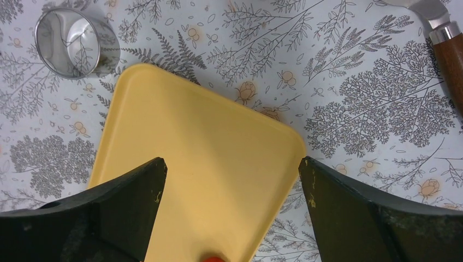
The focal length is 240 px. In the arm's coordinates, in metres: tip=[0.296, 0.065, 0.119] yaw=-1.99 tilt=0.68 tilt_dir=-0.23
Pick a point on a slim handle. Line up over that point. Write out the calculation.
Slim handle: at (446, 35)
Spot straight below the gripper: (249, 129)
Offset right in the picture ≈ 0.173 m
Offset up in the picture ≈ 0.089 m
Picture right, in the arm's axes = (cos(yaw), sin(yaw)) = (cos(-1.99), sin(-1.99)) = (-0.407, -0.913)
Picture up, in the arm's axes = (-sin(yaw), cos(yaw)) = (0.913, -0.407)
Move = offset right × picture right + offset up × picture up = 0.173 × (-0.407, -0.913) + 0.089 × (0.913, -0.407) = (0.011, -0.194) m
New position = tip + move = (0.296, 0.065) + (0.011, -0.194) = (0.307, -0.129) m
Length of the move = √(0.011² + (-0.194)²) = 0.194 m
Lined up before the move (within 0.02 m)? 0.194 ≥ 0.02, so no
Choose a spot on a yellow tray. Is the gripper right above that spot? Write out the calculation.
Yellow tray: at (232, 152)
Spot straight below the gripper: (249, 129)
Offset right in the picture ≈ -0.019 m
Offset up in the picture ≈ -0.028 m
Picture right, in the arm's axes = (cos(yaw), sin(yaw)) = (cos(-1.99), sin(-1.99)) = (-0.407, -0.913)
Picture up, in the arm's axes = (-sin(yaw), cos(yaw)) = (0.913, -0.407)
Move = offset right × picture right + offset up × picture up = -0.019 × (-0.407, -0.913) + (-0.028) × (0.913, -0.407) = (-0.018, 0.029) m
New position = tip + move = (0.296, 0.065) + (-0.018, 0.029) = (0.278, 0.094) m
Length of the move = √((-0.018)² + 0.029²) = 0.034 m
Lined up (within 0.02 m)? 0.034 ≥ 0.02, so no
